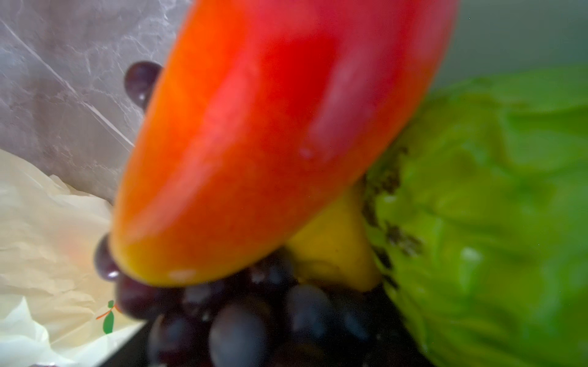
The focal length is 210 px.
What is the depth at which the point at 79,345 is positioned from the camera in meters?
0.158

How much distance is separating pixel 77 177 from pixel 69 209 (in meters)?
0.137

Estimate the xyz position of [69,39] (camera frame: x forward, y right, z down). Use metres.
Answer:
(0.213, -0.225, -0.134)

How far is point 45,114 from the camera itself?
26.7cm

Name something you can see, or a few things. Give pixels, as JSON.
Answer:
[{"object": "yellow fruit", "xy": [333, 250]}, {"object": "green fruit", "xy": [493, 222]}, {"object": "red-yellow mango", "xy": [271, 127]}]

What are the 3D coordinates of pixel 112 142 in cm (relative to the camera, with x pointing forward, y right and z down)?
(22.3, -18.8, -3.6)

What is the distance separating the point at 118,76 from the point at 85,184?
0.156m

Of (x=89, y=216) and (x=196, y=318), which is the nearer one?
(x=196, y=318)

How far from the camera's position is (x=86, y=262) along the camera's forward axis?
6.93 inches

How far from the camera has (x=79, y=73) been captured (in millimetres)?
219

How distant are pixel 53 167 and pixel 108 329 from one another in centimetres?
24.2

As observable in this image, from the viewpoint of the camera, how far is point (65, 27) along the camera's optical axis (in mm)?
211

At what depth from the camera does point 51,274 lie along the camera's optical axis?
156mm

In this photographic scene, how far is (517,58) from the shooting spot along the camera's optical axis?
92mm

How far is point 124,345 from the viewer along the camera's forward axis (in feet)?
0.217

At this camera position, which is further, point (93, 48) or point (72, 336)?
point (93, 48)

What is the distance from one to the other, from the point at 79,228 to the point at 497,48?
0.300 m

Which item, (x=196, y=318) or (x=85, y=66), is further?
(x=85, y=66)
